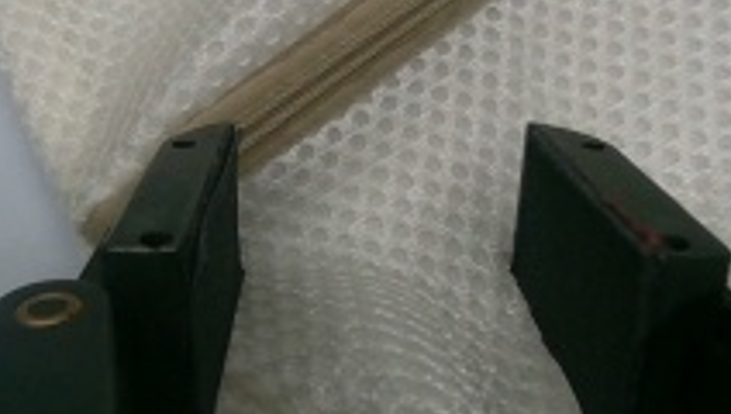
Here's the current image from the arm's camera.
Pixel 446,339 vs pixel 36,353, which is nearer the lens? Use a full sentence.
From the camera's viewpoint, the closer of pixel 446,339 and pixel 36,353 is pixel 36,353.

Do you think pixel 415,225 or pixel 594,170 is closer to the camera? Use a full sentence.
Of pixel 594,170 and pixel 415,225, the one nearer the lens is pixel 594,170.

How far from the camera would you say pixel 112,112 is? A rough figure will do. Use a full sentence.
The range from the camera to pixel 112,112 is 11 cm.

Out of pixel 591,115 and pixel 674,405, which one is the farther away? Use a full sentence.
Of the pair pixel 591,115 and pixel 674,405, the one farther out is pixel 591,115.

